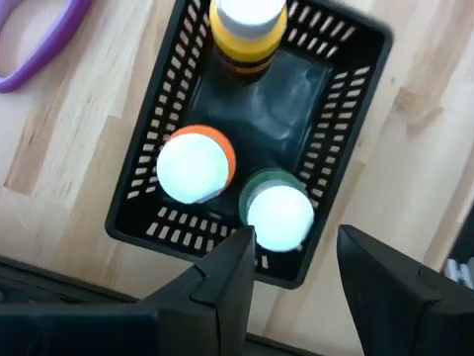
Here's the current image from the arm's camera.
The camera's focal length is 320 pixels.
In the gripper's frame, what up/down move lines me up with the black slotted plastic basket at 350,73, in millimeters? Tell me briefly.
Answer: Move 50 mm up.
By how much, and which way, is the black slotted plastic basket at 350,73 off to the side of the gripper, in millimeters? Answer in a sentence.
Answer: Laterally, the black slotted plastic basket at 350,73 lies away from the gripper tips by 39 mm right.
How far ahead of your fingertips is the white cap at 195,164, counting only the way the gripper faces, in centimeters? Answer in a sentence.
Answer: To be level with the white cap at 195,164, the gripper must still advance 1.4 cm.
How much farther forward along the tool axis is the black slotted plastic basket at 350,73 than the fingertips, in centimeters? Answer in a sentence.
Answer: Depth-wise, along the approach, the black slotted plastic basket at 350,73 lies in front of the fingers by 10.7 cm.
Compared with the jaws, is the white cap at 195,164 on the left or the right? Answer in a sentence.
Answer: With the gripper as reference, the white cap at 195,164 sits to the left.
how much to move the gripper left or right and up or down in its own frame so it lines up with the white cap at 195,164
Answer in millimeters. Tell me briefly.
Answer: Shift 37 mm left and 21 mm up.
